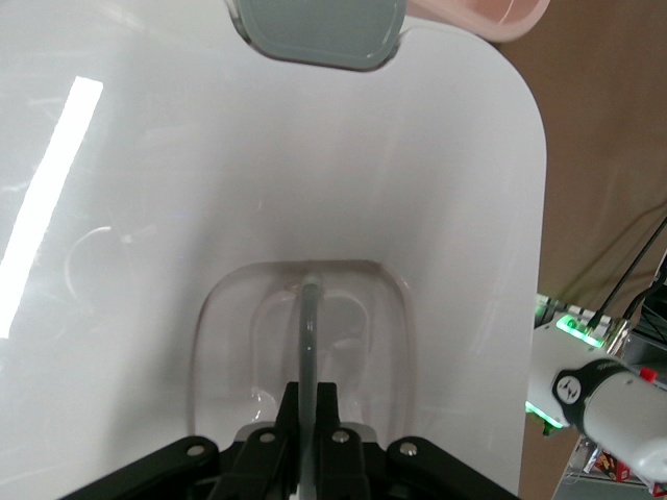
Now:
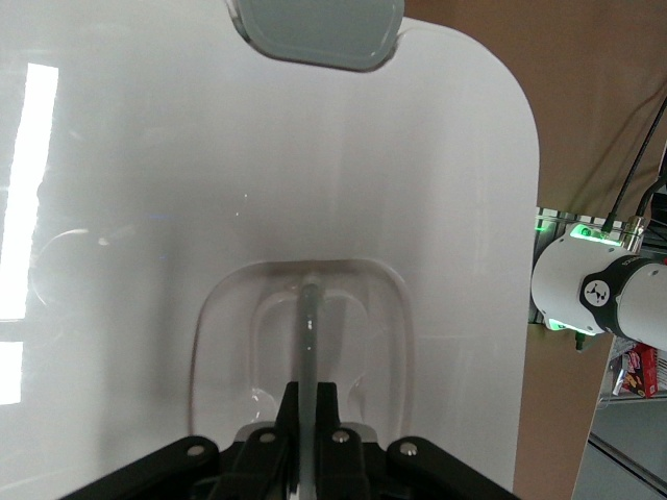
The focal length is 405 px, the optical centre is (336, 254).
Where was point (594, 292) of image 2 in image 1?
[566, 387]
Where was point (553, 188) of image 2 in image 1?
[550, 276]
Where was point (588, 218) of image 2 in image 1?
[577, 309]
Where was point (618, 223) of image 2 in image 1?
[607, 318]
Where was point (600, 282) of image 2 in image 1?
[574, 379]
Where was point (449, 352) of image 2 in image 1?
hidden
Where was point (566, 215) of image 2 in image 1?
[556, 302]
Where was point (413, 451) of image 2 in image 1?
on the gripper
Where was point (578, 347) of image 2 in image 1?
[546, 433]
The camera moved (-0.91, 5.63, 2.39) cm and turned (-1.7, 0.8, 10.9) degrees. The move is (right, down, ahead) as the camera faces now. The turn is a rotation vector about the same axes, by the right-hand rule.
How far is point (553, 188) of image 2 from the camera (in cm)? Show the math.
In image 1: (550, 276)
Lens distortion: small
With the camera's turn undone = (550, 276) rotated by (1.7, -0.8, -10.9) degrees = (542, 224)
Parallax in y = 224 - 188 = 36 px
Pixels from centre = 224 - 254 = -30 px
Depth = (focal length · move down - pixels from centre · move ahead) / parallax = (405 · 5.63 - (-30) · 2.39) / 36 = (2280.15 - (-71.7)) / 36 = 2351.85 / 36 = 65.3 cm
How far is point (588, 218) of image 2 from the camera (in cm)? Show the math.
In image 1: (577, 309)
Lens distortion: small
With the camera's turn undone = (577, 309) rotated by (1.7, -0.8, -10.9) degrees = (574, 251)
Parallax in y = 251 - 218 = 33 px
Pixels from centre = 251 - 254 = -3 px
Depth = (focal length · move down - pixels from centre · move ahead) / parallax = (405 · 5.63 - (-3) · 2.39) / 33 = (2280.15 - (-7.17)) / 33 = 2287.32 / 33 = 69.3 cm
